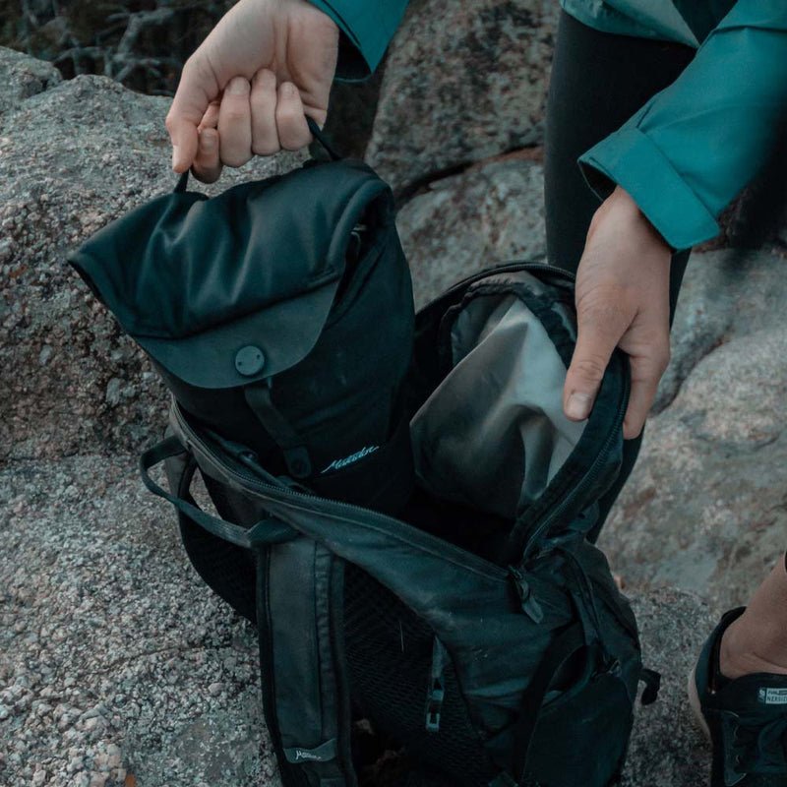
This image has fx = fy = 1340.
Query: Which is nearer in depth, the surface at (766,648) or the jacket sleeve cuff located at (648,186)?
Result: jacket sleeve cuff located at (648,186)
Query: What's the z-distance of the backpack zipper located at (343,507) from the camera? Answer in meters. Leave out the unit.
Result: 1.17
Query: Need depth of the surface at (355,459) from the camera. Answer in meters. Leave out the unit.
Result: 1.28
Query: What's the depth to the surface at (560,539)? Answer in meters. Leave out the unit.
Result: 1.26
Query: What distance separates the backpack zipper located at (343,507) from the jacket sleeve cuff located at (648,186)? Answer in meters. Leave out the unit.
Result: 0.39
Query: What distance separates the surface at (355,459) from the surface at (766,648)? Answer in meters. Leave out the unit.
Result: 0.49
Query: How far away does the surface at (263,275) sit from the point where this was shot? Answer in meters. Leave out the unit.
Result: 1.16
